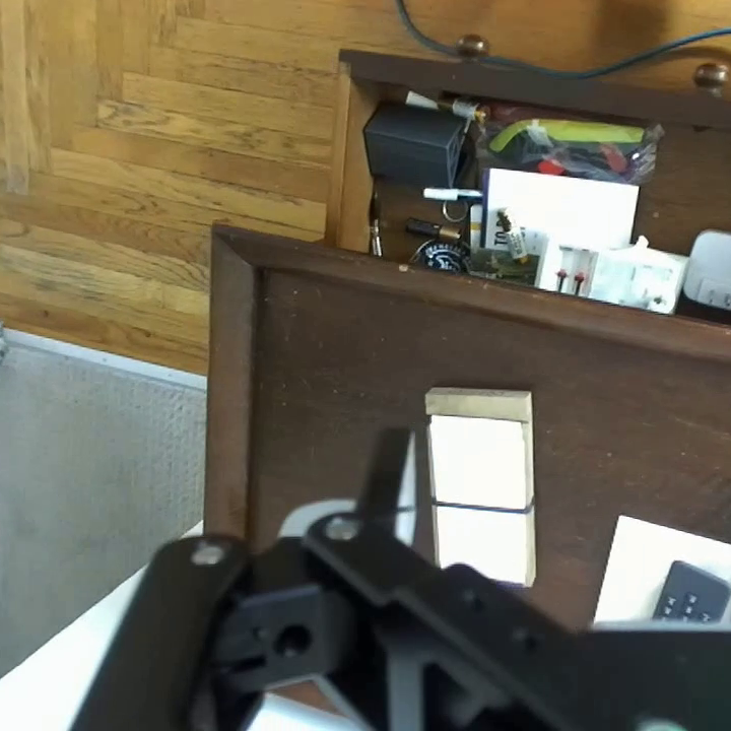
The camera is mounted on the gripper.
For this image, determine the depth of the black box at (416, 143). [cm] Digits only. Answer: 61.0
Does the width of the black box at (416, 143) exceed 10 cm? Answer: No
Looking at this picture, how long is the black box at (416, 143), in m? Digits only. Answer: 0.090
